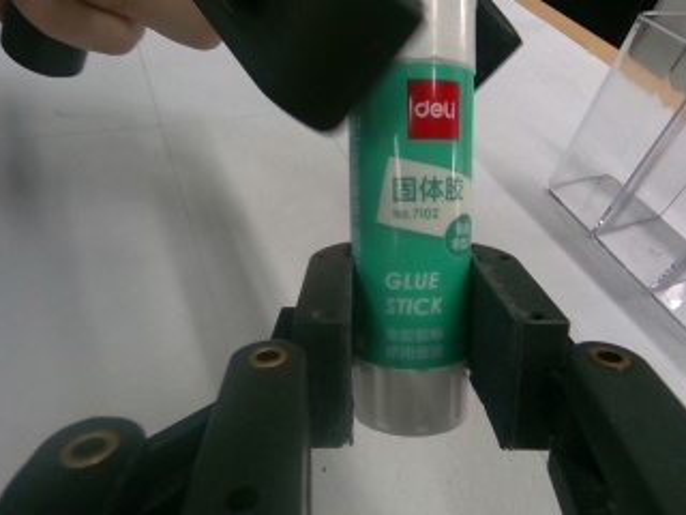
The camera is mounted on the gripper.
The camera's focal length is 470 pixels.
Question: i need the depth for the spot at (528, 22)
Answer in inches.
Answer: around 18.0 in

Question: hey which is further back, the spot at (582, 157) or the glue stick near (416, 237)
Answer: the spot at (582, 157)

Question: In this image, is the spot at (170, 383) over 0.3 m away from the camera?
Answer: no

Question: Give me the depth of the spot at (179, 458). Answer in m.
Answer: around 0.064 m

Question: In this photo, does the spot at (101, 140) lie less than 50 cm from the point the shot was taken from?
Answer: yes

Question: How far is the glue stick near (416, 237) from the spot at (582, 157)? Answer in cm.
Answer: around 20.3 cm

